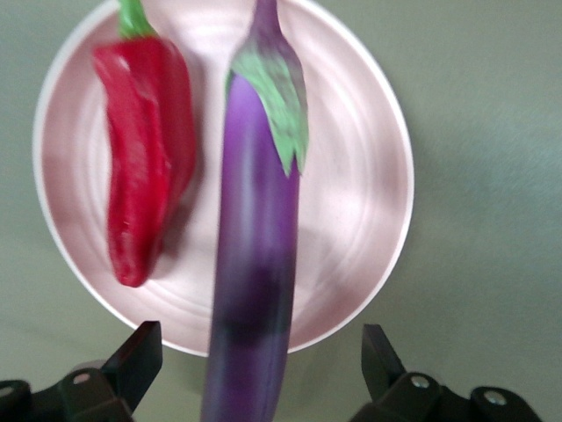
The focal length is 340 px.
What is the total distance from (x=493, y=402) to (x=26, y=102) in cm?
26.4

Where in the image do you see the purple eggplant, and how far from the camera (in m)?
(259, 255), 0.130 m

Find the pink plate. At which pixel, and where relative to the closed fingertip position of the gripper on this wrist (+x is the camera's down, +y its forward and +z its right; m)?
[356, 211], offset (-0.064, 0.019, 0.049)

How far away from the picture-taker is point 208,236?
0.202 meters

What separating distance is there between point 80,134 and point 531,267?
0.261 metres

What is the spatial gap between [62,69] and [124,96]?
45 mm

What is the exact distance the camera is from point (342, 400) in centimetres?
22.8

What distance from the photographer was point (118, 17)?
158mm

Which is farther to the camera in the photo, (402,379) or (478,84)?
(478,84)

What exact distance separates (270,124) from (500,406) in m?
0.110

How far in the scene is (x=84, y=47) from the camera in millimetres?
164

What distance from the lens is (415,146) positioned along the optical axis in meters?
0.179

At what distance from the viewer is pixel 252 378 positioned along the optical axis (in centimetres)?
14.2

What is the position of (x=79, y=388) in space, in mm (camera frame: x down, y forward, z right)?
(51, 100, -61)

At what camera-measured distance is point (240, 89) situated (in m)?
0.122

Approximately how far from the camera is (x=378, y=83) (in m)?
0.150

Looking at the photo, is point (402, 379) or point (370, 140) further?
point (370, 140)

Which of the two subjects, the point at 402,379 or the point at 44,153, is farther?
the point at 44,153

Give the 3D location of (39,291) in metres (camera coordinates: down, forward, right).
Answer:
(0.054, 0.236, -0.171)
